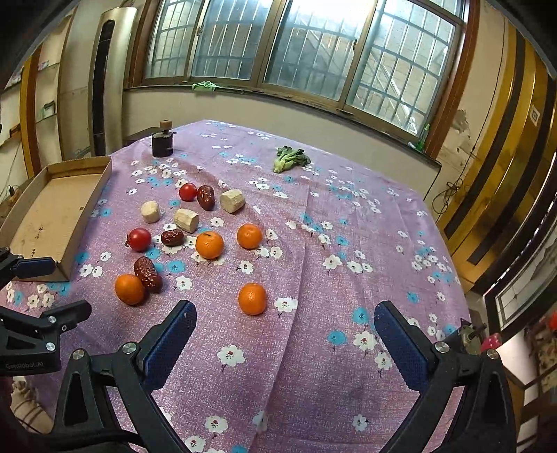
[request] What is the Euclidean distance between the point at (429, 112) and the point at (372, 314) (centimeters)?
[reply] Estimated: 152 centimeters.
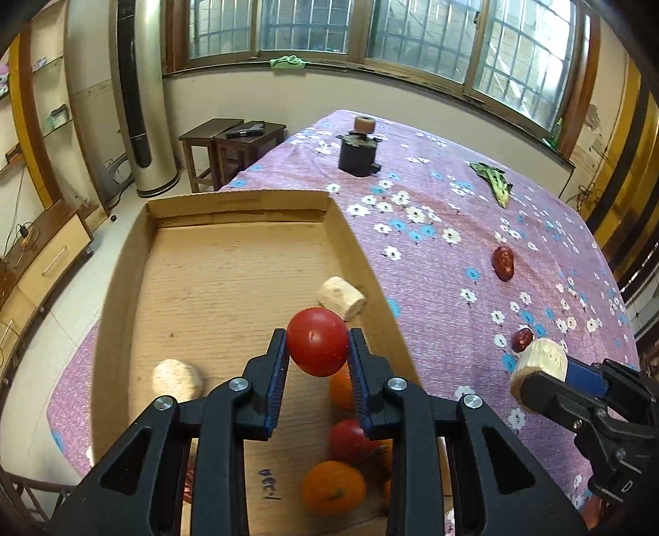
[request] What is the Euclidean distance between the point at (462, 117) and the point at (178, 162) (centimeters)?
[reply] Estimated: 207 centimeters.
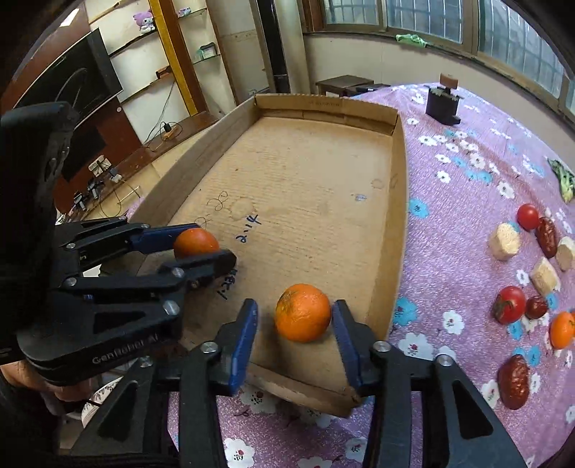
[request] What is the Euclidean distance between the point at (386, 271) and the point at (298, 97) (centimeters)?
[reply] Estimated: 25 centimeters.
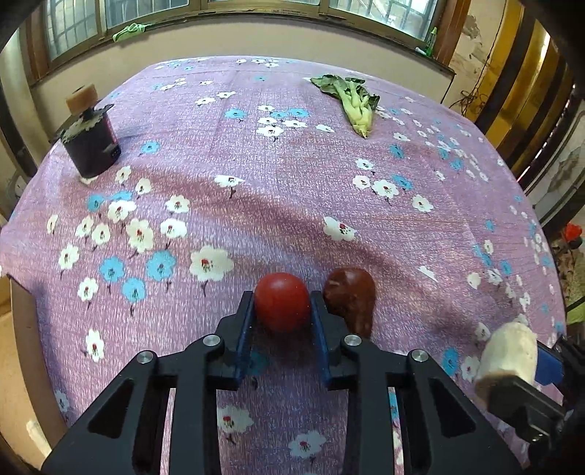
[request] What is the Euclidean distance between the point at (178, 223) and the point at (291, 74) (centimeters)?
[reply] Estimated: 35 centimeters.
